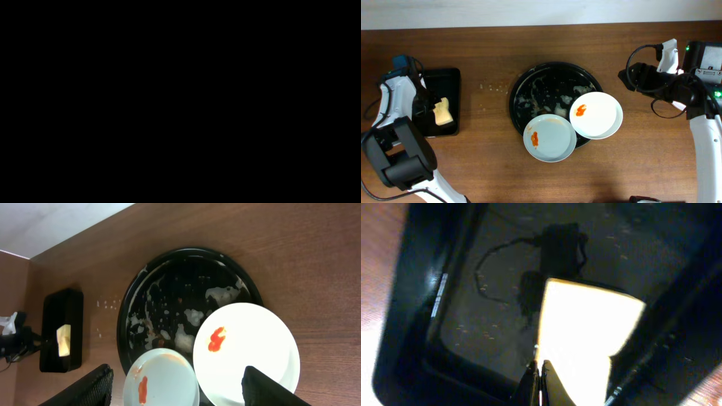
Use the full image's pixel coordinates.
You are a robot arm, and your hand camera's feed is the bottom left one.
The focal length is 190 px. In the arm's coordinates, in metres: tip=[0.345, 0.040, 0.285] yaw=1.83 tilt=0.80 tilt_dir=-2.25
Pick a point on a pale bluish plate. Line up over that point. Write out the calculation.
Pale bluish plate: at (163, 380)
Where the gripper would land: (262, 350)
Gap right in the picture ≈ -0.209 m
Gap up in the picture ≈ -0.070 m
Picture right, in the arm's axes = (cos(yaw), sin(yaw)) = (cos(1.83), sin(1.83)) = (-0.256, 0.967)
Picture up, in the arm's axes = (-sin(yaw), cos(yaw)) = (-0.967, -0.256)
Move = gap right · picture right + gap up · picture up = -0.209 · (-0.256, 0.967) + (-0.070) · (-0.967, -0.256) = (0.121, -0.184) m
Goal = tip + move = (0.345, 0.040) + (0.121, -0.184) = (0.466, -0.144) m
Distance to move = √(0.121² + (-0.184)²) = 0.220 m
Lined up to begin with (within 0.02 m)? 0.220 ≥ 0.02, so no
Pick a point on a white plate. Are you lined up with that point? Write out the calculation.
White plate: at (246, 352)
Where the gripper would land: (262, 350)
Gap right in the picture ≈ -0.027 m
Gap up in the picture ≈ -0.004 m
Picture right, in the arm's axes = (cos(yaw), sin(yaw)) = (cos(1.83), sin(1.83)) = (-0.256, 0.967)
Picture up, in the arm's axes = (-sin(yaw), cos(yaw)) = (-0.967, -0.256)
Move = gap right · picture right + gap up · picture up = -0.027 · (-0.256, 0.967) + (-0.004) · (-0.967, -0.256) = (0.011, -0.025) m
Goal = tip + move = (0.345, 0.040) + (0.011, -0.025) = (0.356, 0.015) m
Distance to move = √(0.011² + (-0.025)²) = 0.027 m
Lined up (within 0.02 m)? 0.027 ≥ 0.02, so no
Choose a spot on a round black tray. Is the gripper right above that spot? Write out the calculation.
Round black tray: at (165, 274)
Where the gripper would land: (262, 350)
Gap right in the picture ≈ -0.211 m
Gap up in the picture ≈ 0.176 m
Picture right, in the arm's axes = (cos(yaw), sin(yaw)) = (cos(1.83), sin(1.83)) = (-0.256, 0.967)
Picture up, in the arm's axes = (-sin(yaw), cos(yaw)) = (-0.967, -0.256)
Move = gap right · picture right + gap up · picture up = -0.211 · (-0.256, 0.967) + 0.176 · (-0.967, -0.256) = (-0.116, -0.249) m
Goal = tip + move = (0.345, 0.040) + (-0.116, -0.249) = (0.229, -0.209) m
Distance to move = √((-0.116)² + (-0.249)²) = 0.275 m
Lined up (within 0.02 m)? 0.275 ≥ 0.02, so no
